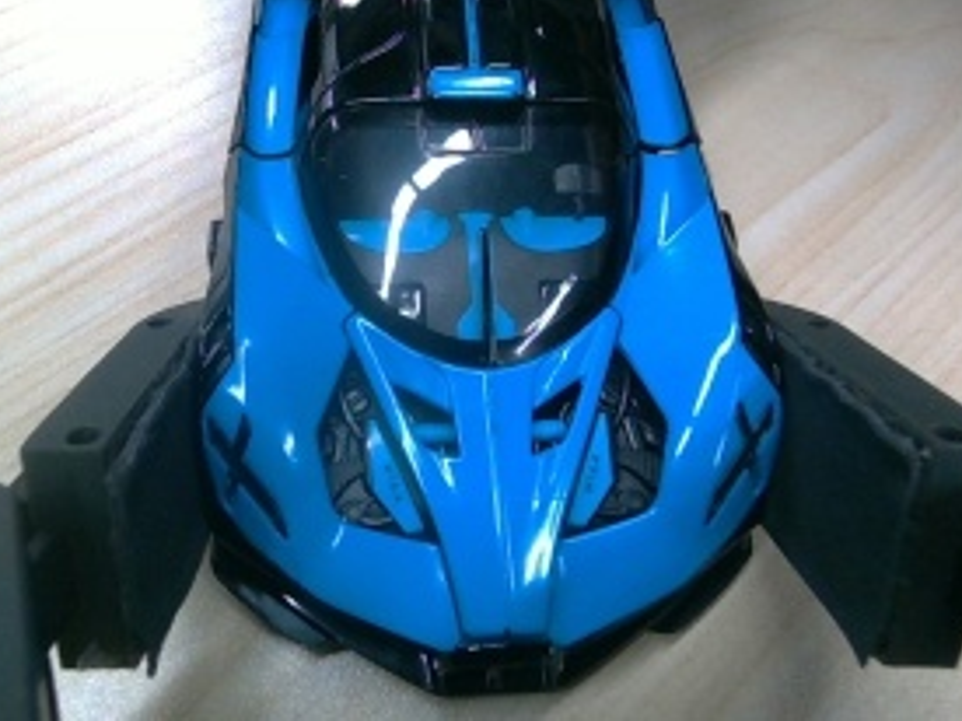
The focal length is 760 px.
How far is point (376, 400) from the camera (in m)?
0.075
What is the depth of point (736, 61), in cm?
14.6
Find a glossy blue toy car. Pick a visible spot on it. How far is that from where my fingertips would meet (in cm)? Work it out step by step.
Where the fingertips would meet: at (471, 352), depth ≈ 11.4 cm
Glossy blue toy car: at (491, 397), depth ≈ 7.5 cm
Forward = object depth - fingertip depth = 7.5 - 11.4 = -3.9 cm
Right of the fingertips ≈ -0.1 cm
Down from the fingertips ≈ 0.2 cm
Total distance = sqrt(forward^2 + right^2 + down^2) = sqrt((-3.9)^2 + (-0.1)^2 + 0.2^2) = 3.9 cm
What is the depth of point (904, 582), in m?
0.065
